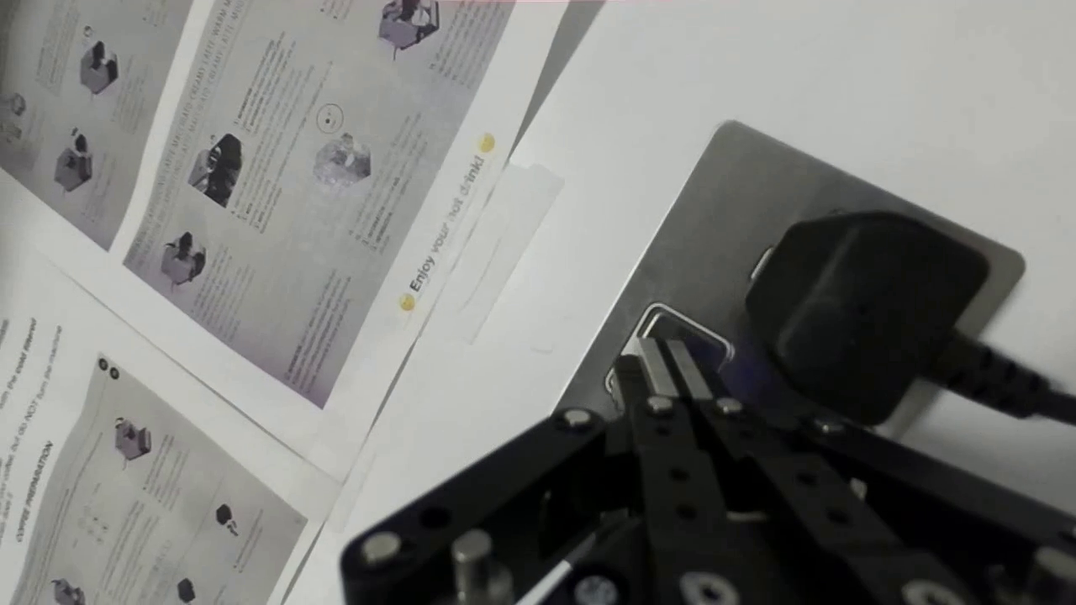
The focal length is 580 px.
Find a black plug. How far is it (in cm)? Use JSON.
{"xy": [865, 311], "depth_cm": 13.8}
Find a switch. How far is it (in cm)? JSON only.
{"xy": [702, 338], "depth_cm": 17.6}
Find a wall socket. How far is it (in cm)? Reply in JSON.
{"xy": [756, 181], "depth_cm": 16.9}
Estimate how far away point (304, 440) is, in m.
0.225
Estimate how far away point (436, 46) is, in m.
0.199
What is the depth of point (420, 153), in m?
0.203
